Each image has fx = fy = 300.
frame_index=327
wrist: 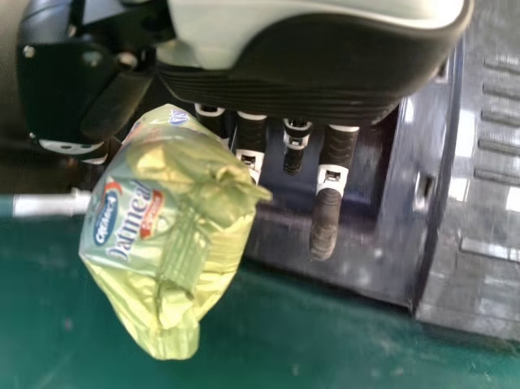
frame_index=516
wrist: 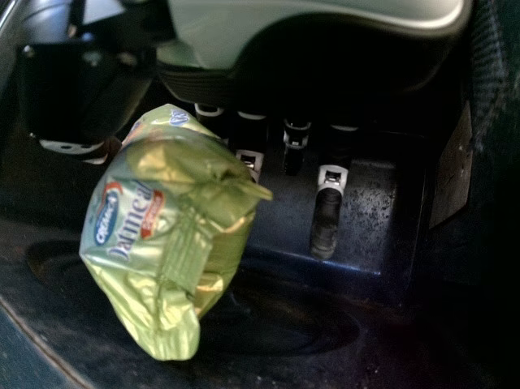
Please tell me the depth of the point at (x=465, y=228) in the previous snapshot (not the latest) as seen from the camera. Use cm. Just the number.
15.6
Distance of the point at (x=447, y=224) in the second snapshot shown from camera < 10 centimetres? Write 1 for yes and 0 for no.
0
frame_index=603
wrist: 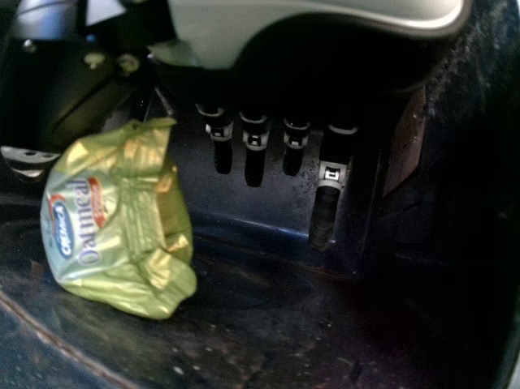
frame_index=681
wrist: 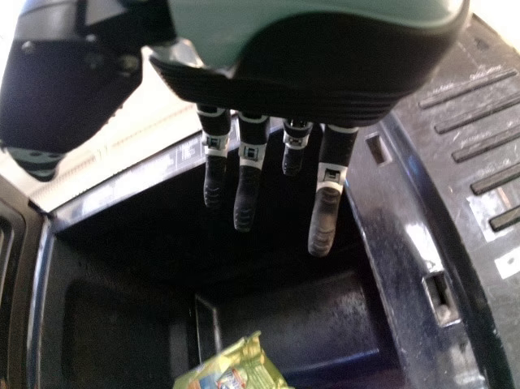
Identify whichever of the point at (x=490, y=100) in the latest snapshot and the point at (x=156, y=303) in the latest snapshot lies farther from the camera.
point at (x=156, y=303) in the latest snapshot
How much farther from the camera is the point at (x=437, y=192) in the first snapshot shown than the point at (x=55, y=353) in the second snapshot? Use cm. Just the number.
12.6
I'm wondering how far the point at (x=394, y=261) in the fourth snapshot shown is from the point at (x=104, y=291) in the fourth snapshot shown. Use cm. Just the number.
29.3
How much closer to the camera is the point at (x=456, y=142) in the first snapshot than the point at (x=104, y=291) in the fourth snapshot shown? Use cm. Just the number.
12.3
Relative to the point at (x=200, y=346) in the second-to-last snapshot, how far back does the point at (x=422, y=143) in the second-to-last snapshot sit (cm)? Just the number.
6.6
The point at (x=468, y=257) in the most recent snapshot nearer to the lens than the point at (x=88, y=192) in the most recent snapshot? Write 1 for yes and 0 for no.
1
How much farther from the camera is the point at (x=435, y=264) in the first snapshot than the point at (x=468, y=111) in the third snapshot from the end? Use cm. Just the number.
3.0
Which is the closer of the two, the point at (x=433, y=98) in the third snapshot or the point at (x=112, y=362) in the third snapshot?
point at (x=112, y=362) in the third snapshot
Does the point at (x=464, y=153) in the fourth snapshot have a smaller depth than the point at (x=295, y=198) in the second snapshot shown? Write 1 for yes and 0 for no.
1
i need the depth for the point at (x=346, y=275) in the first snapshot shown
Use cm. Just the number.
20.9
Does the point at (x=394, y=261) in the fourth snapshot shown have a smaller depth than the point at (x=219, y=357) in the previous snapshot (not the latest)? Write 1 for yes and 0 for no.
0
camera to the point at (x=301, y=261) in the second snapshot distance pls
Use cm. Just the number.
29.3
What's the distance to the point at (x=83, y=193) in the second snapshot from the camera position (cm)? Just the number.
24.2
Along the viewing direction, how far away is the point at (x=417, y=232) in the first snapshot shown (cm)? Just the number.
19.2
